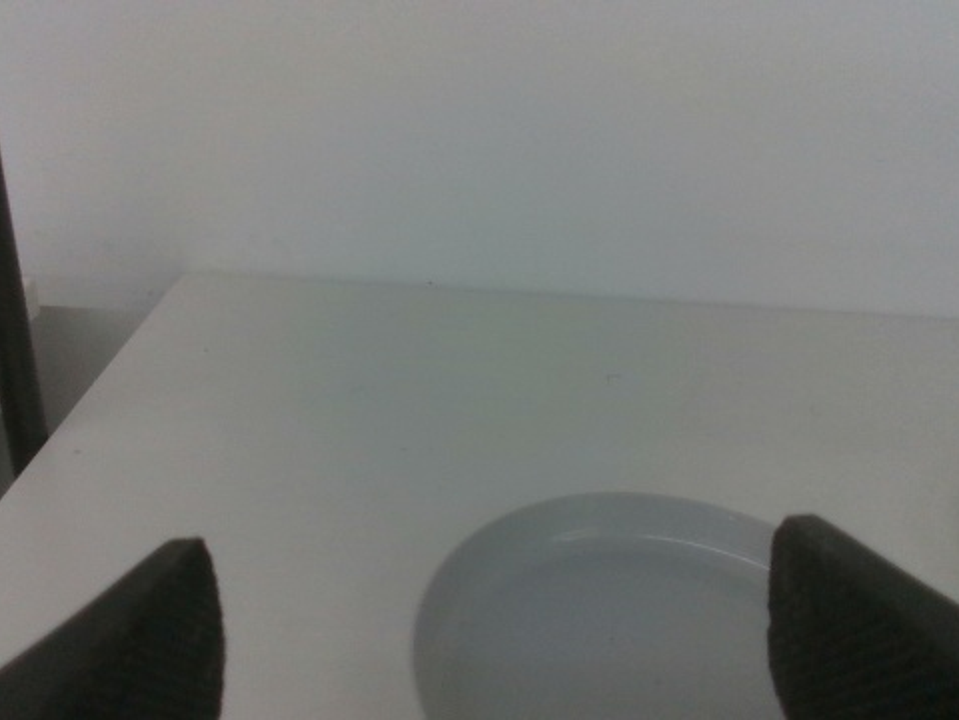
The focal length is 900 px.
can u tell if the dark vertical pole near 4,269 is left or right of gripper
Left.
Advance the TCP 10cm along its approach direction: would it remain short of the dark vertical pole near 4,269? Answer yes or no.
Yes.
